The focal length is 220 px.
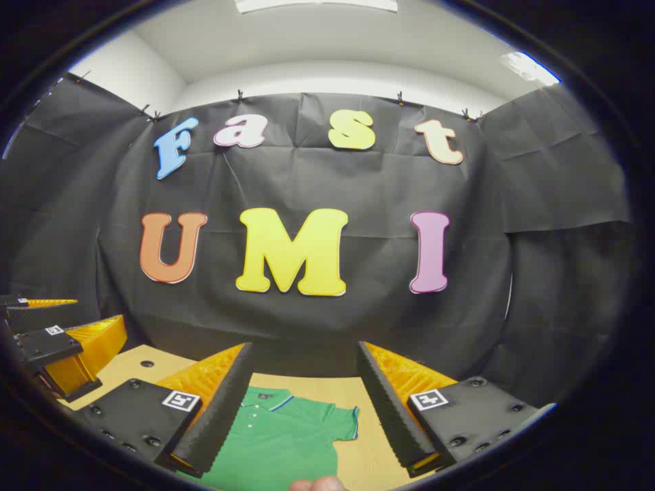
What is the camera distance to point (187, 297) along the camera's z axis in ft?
2.055

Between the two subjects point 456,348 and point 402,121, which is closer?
point 456,348

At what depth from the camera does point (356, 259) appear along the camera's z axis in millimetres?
689

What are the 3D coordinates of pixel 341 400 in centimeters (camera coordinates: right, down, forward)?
(5.7, 50.3, 47.9)

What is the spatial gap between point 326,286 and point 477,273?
0.581 meters

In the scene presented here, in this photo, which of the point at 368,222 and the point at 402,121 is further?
the point at 402,121

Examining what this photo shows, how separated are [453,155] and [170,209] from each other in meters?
1.218

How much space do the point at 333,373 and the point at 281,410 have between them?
0.277m

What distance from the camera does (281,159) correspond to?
0.752 meters

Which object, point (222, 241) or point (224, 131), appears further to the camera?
point (224, 131)

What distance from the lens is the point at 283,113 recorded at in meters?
0.801

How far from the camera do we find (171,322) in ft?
1.980

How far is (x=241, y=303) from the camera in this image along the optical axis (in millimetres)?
643

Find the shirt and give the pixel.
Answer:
(282, 436)

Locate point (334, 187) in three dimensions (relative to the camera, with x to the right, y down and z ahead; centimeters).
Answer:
(2.8, -22.7, 74.1)

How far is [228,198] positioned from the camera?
703 mm

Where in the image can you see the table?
[132, 369]

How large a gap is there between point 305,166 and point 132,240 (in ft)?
2.572

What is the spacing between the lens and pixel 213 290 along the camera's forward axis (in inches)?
25.22
